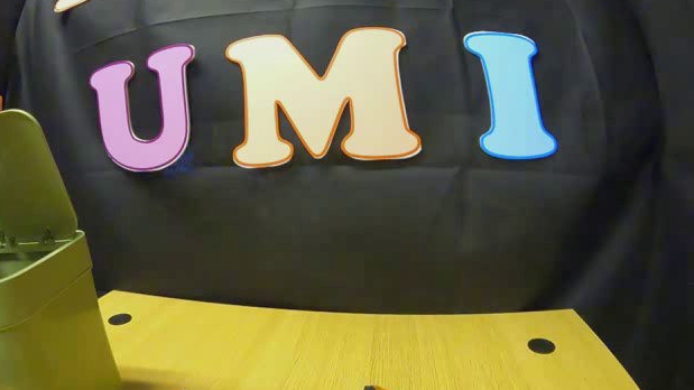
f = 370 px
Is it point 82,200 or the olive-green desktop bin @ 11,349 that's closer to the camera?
the olive-green desktop bin @ 11,349

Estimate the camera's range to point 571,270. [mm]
about 684 mm

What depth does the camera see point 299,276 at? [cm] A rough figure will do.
about 74 cm

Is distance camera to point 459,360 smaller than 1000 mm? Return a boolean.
true

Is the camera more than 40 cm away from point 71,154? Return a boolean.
true

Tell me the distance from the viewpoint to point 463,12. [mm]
about 646 mm

